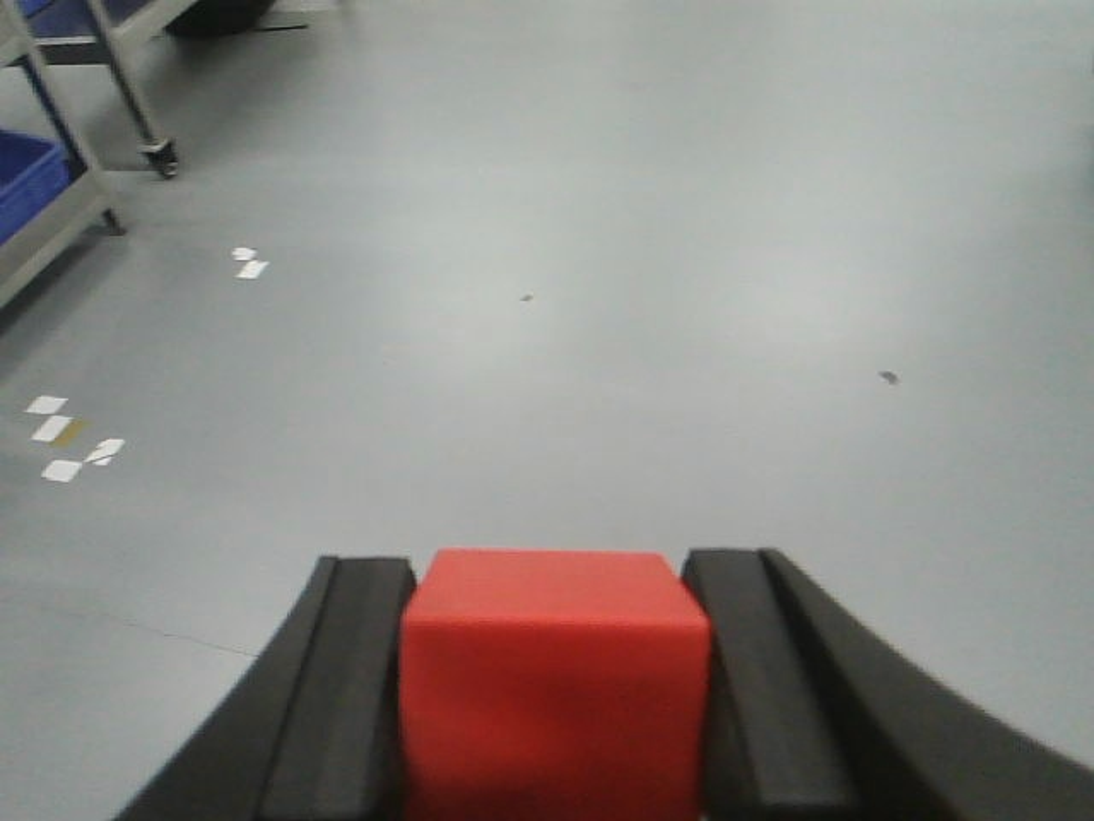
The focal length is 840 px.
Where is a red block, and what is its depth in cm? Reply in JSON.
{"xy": [552, 685], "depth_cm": 9.6}
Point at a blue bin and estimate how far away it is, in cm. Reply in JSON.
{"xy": [31, 161], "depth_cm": 186.8}
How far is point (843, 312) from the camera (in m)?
1.620
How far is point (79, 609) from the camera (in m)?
1.286
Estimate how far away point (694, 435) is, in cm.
142.7
